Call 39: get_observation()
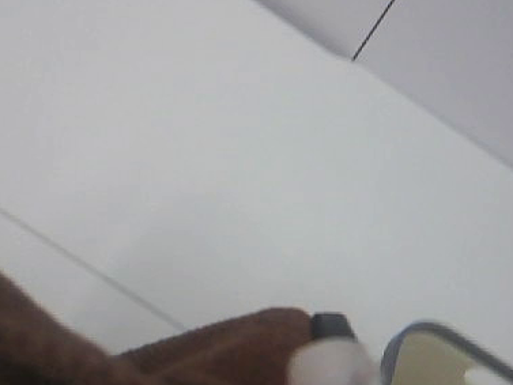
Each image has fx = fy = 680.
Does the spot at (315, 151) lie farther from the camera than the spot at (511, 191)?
Nope
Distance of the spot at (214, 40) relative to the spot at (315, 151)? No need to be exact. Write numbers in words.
Twenty centimetres
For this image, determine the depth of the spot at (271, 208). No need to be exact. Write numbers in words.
Seventy-two centimetres
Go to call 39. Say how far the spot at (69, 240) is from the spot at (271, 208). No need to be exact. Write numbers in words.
Twenty-one centimetres
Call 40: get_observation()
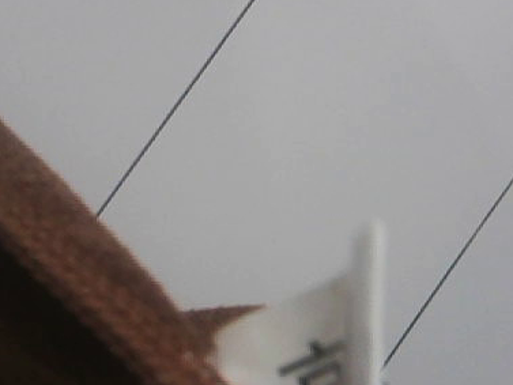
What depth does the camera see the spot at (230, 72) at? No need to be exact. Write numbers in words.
Seventy-four centimetres
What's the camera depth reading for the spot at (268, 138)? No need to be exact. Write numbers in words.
Seventy-three centimetres
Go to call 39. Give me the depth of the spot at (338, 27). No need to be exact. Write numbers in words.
Ninety-four centimetres
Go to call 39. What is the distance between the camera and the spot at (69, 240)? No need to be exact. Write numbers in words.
Sixty centimetres
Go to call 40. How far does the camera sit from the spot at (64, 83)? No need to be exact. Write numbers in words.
Seventy-seven centimetres
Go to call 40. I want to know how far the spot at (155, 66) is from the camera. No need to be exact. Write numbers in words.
Seventy-six centimetres
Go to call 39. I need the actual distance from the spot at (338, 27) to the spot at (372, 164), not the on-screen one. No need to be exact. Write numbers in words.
Twenty-one centimetres
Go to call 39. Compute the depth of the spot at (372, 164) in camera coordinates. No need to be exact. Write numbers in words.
Eighty-five centimetres
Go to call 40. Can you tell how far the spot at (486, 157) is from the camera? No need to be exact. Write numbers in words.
Seventy centimetres
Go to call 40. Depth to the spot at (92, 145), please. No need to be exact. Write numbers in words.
Seventy-six centimetres
